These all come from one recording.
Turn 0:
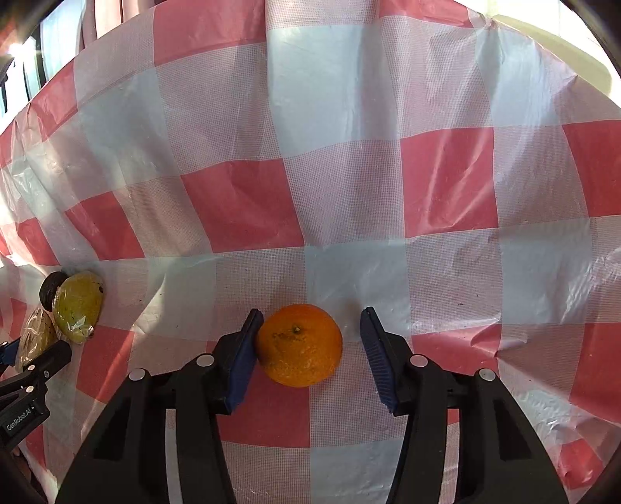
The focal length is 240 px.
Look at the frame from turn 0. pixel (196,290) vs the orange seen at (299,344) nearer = orange seen at (299,344)
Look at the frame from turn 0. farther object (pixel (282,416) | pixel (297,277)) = pixel (297,277)
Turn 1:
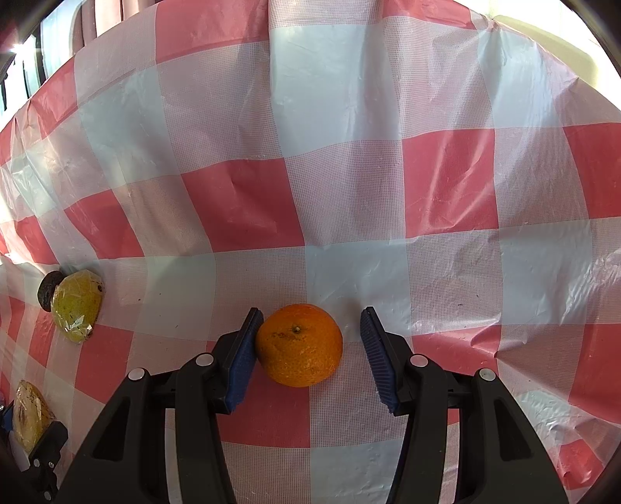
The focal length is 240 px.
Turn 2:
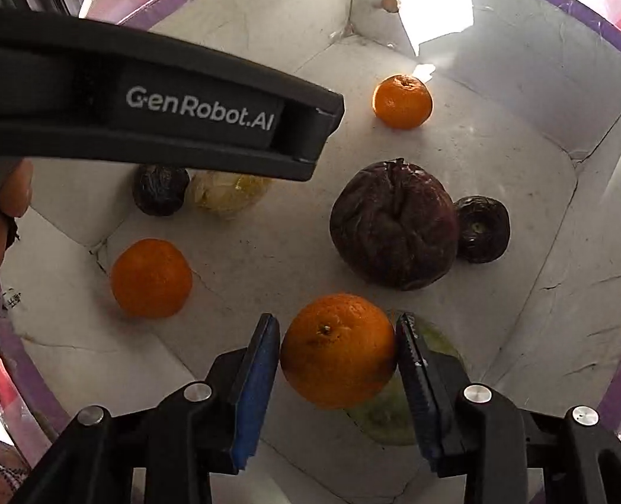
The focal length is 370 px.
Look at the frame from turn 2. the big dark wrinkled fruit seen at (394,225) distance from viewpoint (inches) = 6
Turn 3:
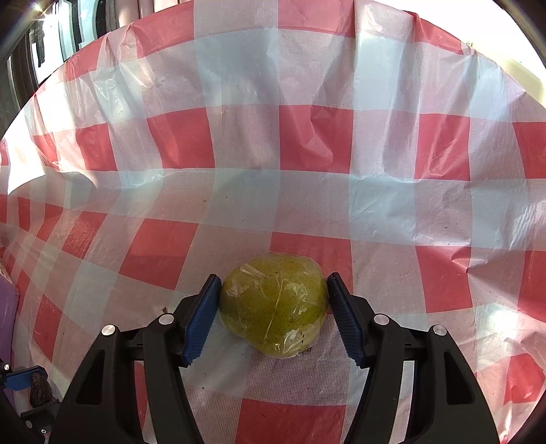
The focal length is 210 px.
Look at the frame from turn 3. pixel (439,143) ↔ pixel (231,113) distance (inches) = 6
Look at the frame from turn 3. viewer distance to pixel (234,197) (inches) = 7
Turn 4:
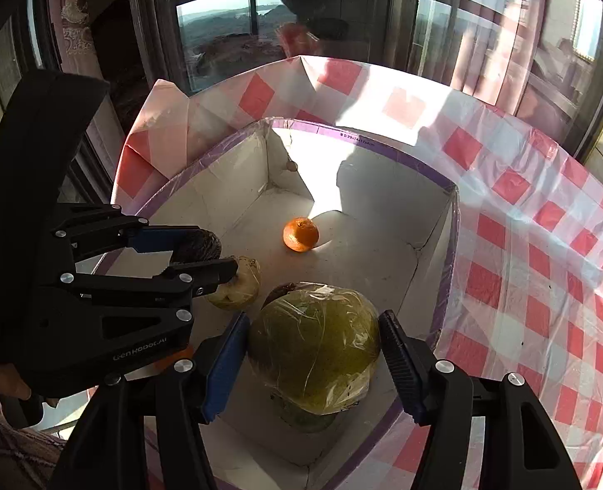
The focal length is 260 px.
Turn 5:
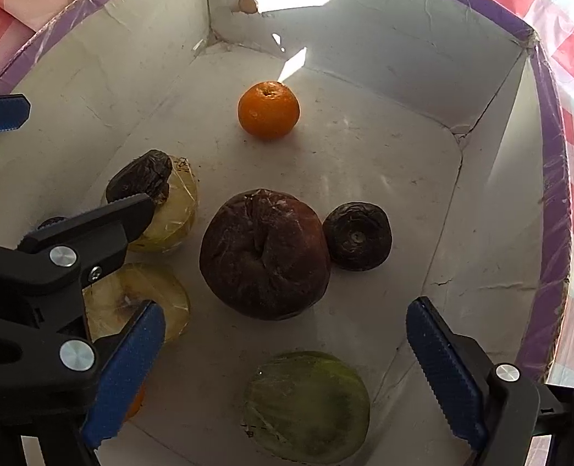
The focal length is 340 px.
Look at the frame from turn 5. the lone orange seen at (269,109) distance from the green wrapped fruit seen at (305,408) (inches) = 7
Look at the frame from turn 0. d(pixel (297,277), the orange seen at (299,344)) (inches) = 2
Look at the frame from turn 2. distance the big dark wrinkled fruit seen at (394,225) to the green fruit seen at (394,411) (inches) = 3
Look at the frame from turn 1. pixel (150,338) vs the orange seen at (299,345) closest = orange seen at (299,345)
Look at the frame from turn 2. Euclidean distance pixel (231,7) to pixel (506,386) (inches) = 11
